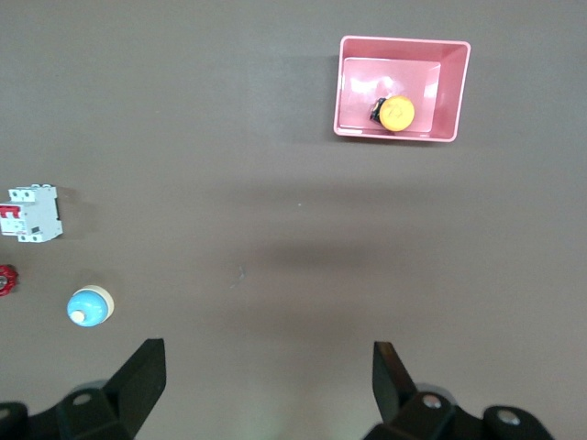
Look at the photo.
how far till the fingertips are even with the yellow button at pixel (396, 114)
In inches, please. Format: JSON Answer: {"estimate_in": 10.1}
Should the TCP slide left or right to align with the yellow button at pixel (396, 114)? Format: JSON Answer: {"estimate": "right"}
